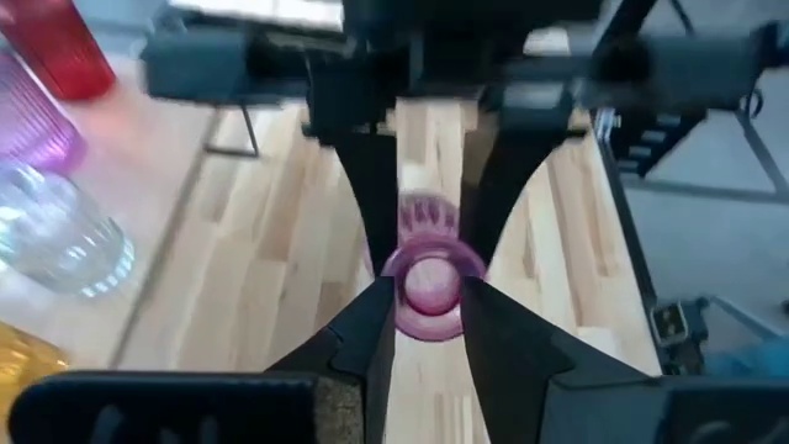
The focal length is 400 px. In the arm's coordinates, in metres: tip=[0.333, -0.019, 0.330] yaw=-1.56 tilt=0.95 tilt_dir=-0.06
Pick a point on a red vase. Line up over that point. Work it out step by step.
Red vase: at (42, 24)
Spot straight below the gripper: (421, 327)
Error right in the picture ≈ -0.297 m
Error up in the picture ≈ 0.278 m
Picture right, in the arm's axes = (cos(yaw), sin(yaw)) = (cos(-1.56), sin(-1.56)) = (0.011, -1.000)
Picture up, in the arm's axes = (-sin(yaw), cos(yaw)) = (1.000, 0.011)
Move = error right × picture right + error up × picture up = -0.297 × (0.011, -1.000) + 0.278 × (1.000, 0.011) = (0.275, 0.300) m
New position = tip + move = (0.333, -0.019) + (0.275, 0.300) = (0.608, 0.281) m
Distance to move = √(0.275² + 0.300²) = 0.407 m
Lined up to begin with (within 0.02 m)? 0.407 ≥ 0.02, so no
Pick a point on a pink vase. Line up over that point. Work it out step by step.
Pink vase: at (42, 142)
Spot straight below the gripper: (421, 327)
Error right in the picture ≈ -0.287 m
Error up in the picture ≈ 0.191 m
Picture right, in the arm's axes = (cos(yaw), sin(yaw)) = (cos(-1.56), sin(-1.56)) = (0.011, -1.000)
Picture up, in the arm's axes = (-sin(yaw), cos(yaw)) = (1.000, 0.011)
Move = error right × picture right + error up × picture up = -0.287 × (0.011, -1.000) + 0.191 × (1.000, 0.011) = (0.188, 0.289) m
New position = tip + move = (0.333, -0.019) + (0.188, 0.289) = (0.521, 0.270) m
Distance to move = √(0.188² + 0.289²) = 0.345 m
Lined up to begin with (within 0.02 m)? 0.345 ≥ 0.02, so no
